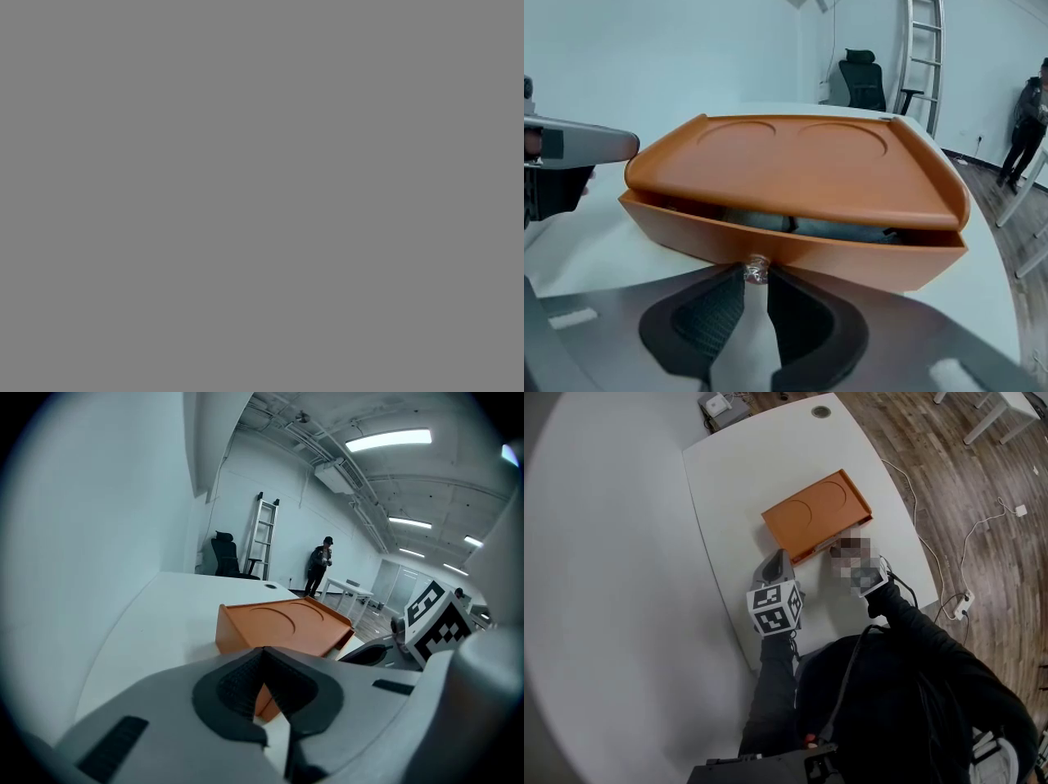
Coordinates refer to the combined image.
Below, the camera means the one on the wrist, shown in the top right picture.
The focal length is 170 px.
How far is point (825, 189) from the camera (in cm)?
8.9
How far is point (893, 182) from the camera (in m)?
0.085
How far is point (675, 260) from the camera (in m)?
0.136
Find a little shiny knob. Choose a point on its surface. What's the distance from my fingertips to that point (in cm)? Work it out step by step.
Where the fingertips would meet: at (750, 260), depth ~ 10.7 cm
Little shiny knob: at (756, 268), depth ~ 8.7 cm
Forward = object depth - fingertip depth = 8.7 - 10.7 = -2.0 cm
Right of the fingertips ~ 0.4 cm
Down from the fingertips ~ -0.5 cm
Distance = sqrt(forward**2 + right**2 + down**2) = sqrt((-2.0)**2 + 0.4**2 + (-0.5)**2) = 2.1 cm
